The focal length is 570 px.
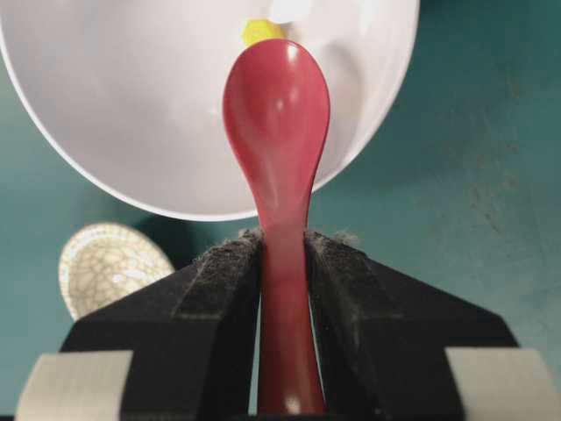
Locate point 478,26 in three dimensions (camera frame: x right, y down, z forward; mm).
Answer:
(80, -76, 226)

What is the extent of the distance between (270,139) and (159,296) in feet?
0.274

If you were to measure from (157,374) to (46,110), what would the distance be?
159 millimetres

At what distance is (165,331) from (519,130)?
0.665ft

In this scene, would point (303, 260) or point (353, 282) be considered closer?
point (353, 282)

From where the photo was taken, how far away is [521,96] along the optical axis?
0.232m

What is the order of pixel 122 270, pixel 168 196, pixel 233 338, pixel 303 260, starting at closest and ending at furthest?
pixel 233 338 → pixel 303 260 → pixel 168 196 → pixel 122 270

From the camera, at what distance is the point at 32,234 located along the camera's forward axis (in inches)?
11.76

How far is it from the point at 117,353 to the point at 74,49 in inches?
6.85

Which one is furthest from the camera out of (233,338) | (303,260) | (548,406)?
(303,260)

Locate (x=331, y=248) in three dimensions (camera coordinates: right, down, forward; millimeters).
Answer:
(13, 7, 131)

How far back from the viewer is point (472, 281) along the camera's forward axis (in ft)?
0.871

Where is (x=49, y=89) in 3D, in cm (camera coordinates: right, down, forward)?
(-8.4, -4.7, 21.0)

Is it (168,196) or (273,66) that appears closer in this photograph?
(273,66)

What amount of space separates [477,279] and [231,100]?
6.06 inches

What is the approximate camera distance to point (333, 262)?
0.117m

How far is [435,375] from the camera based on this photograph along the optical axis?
7.5cm

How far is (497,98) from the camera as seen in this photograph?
0.768ft

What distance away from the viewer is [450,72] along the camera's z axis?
0.767ft

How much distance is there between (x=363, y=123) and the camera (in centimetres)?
19.4

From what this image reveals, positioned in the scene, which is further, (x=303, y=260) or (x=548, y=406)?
(x=303, y=260)

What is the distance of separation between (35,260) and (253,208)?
16.3 cm

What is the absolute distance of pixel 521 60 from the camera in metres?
0.227
